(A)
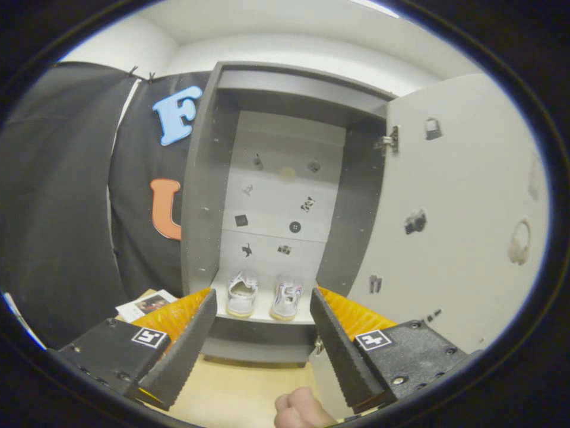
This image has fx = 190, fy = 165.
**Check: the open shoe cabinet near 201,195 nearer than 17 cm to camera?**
no

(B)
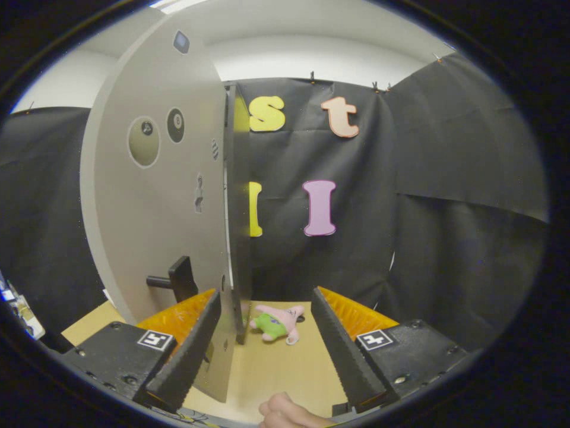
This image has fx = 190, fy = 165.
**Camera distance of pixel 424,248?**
73.3 cm

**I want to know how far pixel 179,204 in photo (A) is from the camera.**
72.7 cm

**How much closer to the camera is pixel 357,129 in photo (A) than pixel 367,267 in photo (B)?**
48.2 cm

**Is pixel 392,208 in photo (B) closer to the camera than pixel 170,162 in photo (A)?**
no

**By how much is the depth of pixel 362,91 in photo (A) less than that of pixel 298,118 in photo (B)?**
55.5 cm

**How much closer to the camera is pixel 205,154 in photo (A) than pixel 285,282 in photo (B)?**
67.7 cm

